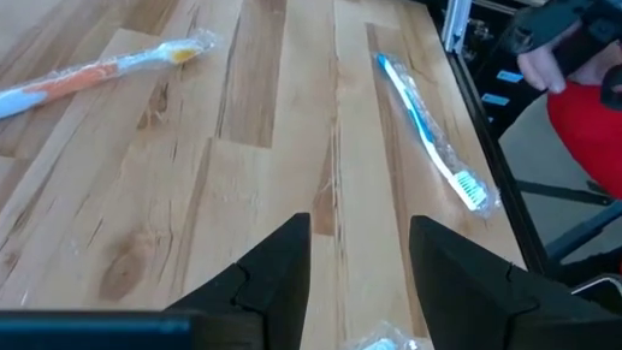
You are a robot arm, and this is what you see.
Distance of pixel (261, 94) from the lens?
(1) 12.0 inches
(2) 20.4 inches
Answer: 1
Distance of pixel (355, 334) from the lens?
(1) 8.0 inches
(2) 3.9 inches
(3) 1.9 inches
Answer: 1
Distance of pixel (201, 343) from the lens?
(1) 2.0 inches
(2) 1.4 inches
(3) 0.7 inches
(4) 1.0 inches
Answer: 2
Distance of pixel (586, 196) from the lens?
(1) 33.3 inches
(2) 71.3 inches
(3) 15.6 inches
(4) 7.3 inches
Answer: 2
